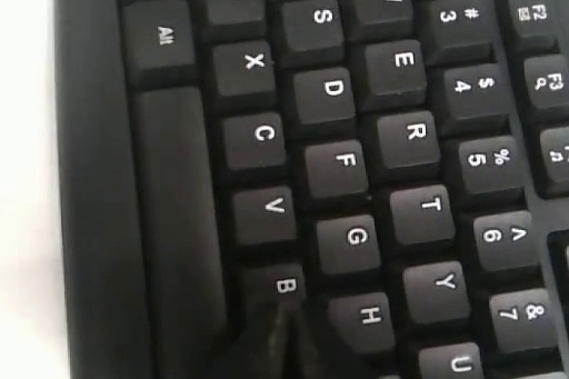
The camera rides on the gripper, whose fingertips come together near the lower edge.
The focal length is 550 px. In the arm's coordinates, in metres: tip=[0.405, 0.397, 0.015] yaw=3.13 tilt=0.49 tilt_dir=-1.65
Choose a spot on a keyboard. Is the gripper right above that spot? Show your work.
Keyboard: at (389, 149)
Where the gripper would land: (288, 365)
Error right in the picture ≈ 0.024 m
Error up in the picture ≈ 0.052 m
Picture right, in the arm's axes = (cos(yaw), sin(yaw)) = (cos(3.13), sin(3.13)) = (-1.000, 0.012)
Picture up, in the arm's axes = (-sin(yaw), cos(yaw)) = (-0.012, -1.000)
Move = error right · picture right + error up · picture up = 0.024 · (-1.000, 0.012) + 0.052 · (-0.012, -1.000) = (-0.025, -0.052) m
New position = tip + move = (0.405, 0.397) + (-0.025, -0.052) = (0.380, 0.345) m
Distance to move = √((-0.025)² + (-0.052)²) = 0.058 m
Lined up (within 0.02 m)? 0.058 ≥ 0.02, so no
